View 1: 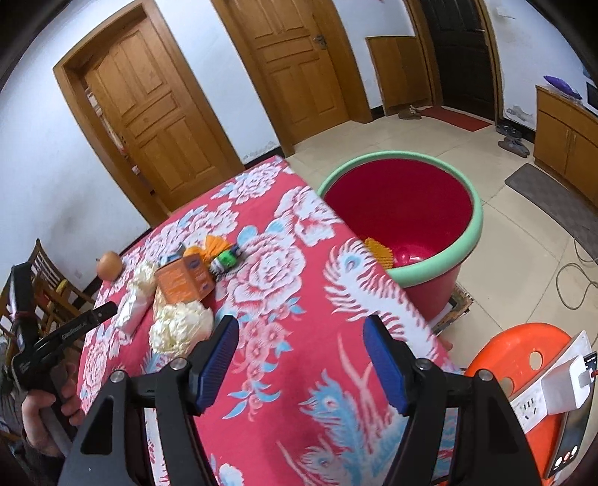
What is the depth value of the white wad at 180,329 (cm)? 18.3 cm
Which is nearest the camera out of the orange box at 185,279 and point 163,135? the orange box at 185,279
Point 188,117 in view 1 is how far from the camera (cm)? 148.3 cm
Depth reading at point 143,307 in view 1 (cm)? 27.0 cm
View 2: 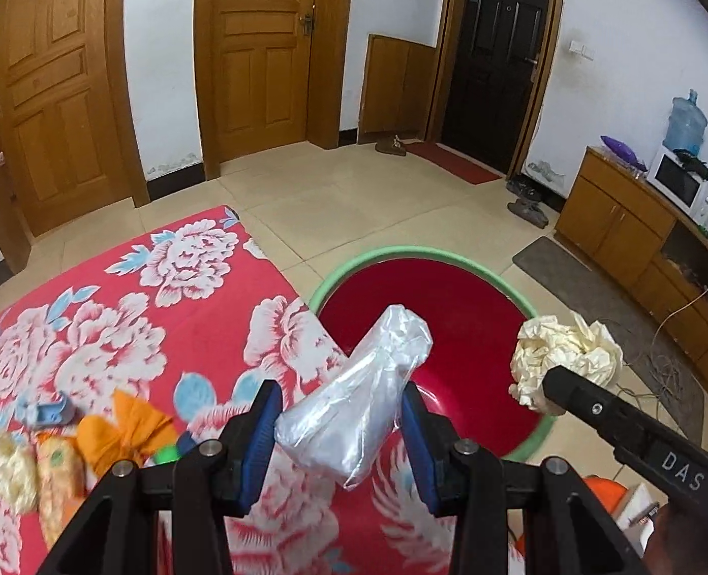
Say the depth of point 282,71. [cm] 170.4 cm
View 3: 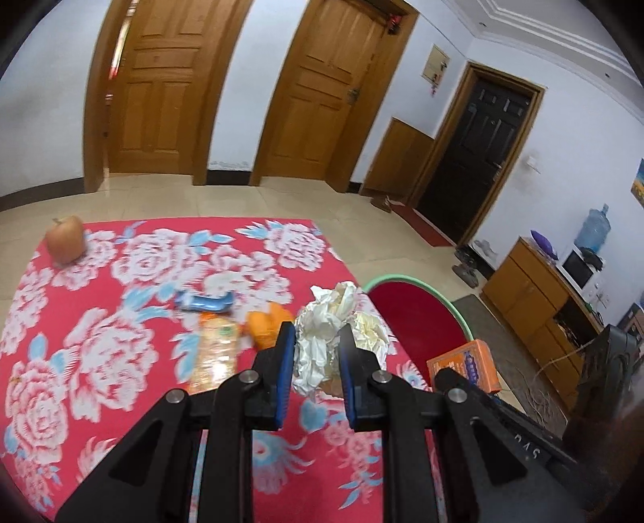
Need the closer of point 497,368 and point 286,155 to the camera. point 497,368
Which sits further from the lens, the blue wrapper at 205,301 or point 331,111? point 331,111
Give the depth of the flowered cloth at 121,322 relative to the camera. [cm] 20.6 cm
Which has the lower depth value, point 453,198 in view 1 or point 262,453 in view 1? point 262,453 in view 1
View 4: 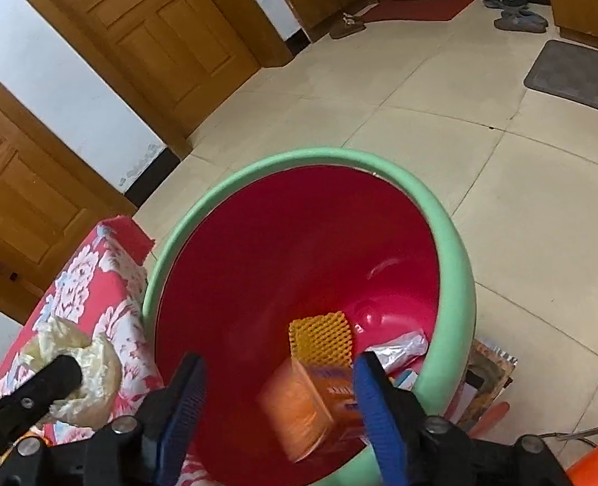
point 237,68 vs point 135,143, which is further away point 237,68
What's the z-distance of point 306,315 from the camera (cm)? 39.3 cm
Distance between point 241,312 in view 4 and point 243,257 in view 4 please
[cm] 6.2 cm
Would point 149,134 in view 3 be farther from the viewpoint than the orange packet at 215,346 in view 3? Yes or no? yes
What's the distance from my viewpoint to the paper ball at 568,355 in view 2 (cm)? 13.6 cm
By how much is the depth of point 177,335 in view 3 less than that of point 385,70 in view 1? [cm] 131.9 cm
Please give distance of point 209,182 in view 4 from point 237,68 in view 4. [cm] 104.3 cm
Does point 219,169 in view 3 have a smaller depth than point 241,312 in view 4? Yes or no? no
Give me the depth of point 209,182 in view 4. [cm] 149.2 cm
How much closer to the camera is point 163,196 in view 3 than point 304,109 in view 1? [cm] 47.5 cm
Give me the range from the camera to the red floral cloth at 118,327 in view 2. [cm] 21.6 cm
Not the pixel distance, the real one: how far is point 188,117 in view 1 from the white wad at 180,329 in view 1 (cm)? 198.6 cm
